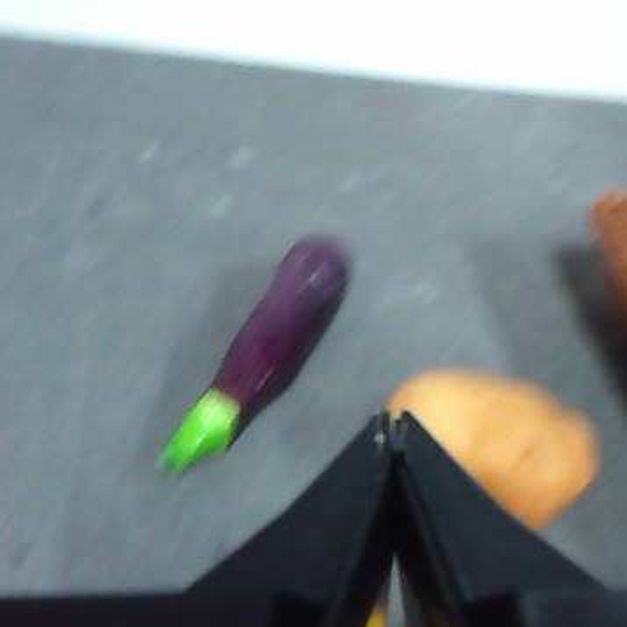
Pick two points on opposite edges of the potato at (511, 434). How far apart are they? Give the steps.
Physical size ≈ 7.9 cm
Endpoints: (435, 371), (582, 493)
Size in the image = sqrt((582 - 435)^2 + (493 - 371)^2) = 191 px
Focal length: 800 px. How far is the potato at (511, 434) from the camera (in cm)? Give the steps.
Depth = focal length * physical size / size in the image = 800 * 7.9 / 191 = 33.1 cm
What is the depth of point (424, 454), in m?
0.113
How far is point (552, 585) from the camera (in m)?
0.079
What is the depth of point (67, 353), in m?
0.392
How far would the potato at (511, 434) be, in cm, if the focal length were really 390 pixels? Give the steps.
Depth = focal length * physical size / size in the image = 390 * 7.9 / 191 = 16.1 cm
